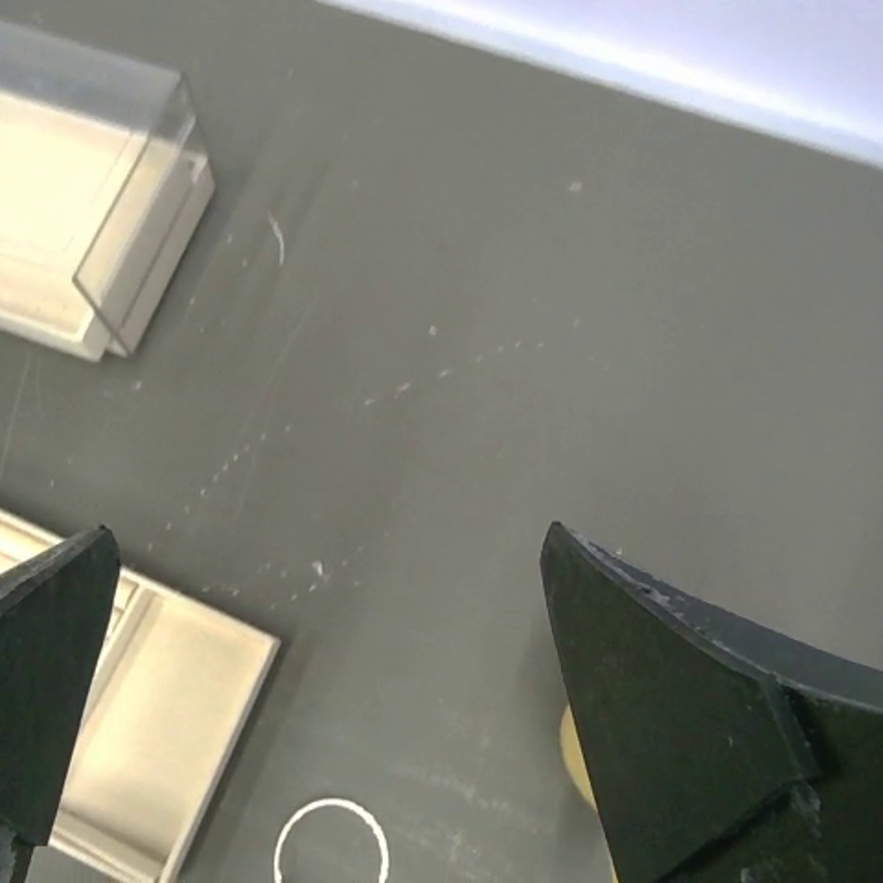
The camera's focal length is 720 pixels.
the beige jewelry tray located at (183, 666) horizontal offset from tool tip: left by 86 millimetres
end effector to the beige jewelry tray located at (183, 666) axial: 81 millimetres
